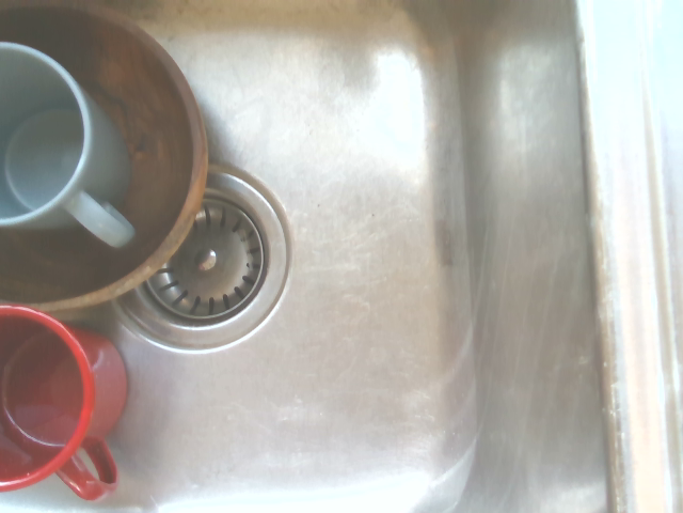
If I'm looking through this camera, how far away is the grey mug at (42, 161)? 32.9 cm
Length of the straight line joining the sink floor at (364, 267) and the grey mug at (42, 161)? 17.1 cm
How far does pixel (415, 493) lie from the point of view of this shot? 33.1 cm
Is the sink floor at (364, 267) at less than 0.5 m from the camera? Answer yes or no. Yes
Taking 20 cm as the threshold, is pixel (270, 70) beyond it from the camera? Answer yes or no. Yes
